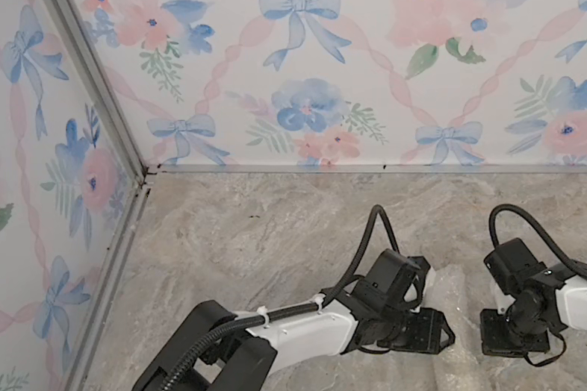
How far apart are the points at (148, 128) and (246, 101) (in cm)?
22.8
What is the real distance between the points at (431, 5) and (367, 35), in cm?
12.6
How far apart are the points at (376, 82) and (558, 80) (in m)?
0.36
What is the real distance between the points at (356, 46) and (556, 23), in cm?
36.3
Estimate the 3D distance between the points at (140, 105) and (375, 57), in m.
0.49
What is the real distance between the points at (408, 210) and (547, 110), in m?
0.35
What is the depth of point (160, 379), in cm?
50.9
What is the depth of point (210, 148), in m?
1.22
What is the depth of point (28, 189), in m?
0.88
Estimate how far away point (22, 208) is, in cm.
85.5
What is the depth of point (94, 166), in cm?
108.9
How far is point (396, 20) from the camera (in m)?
0.99
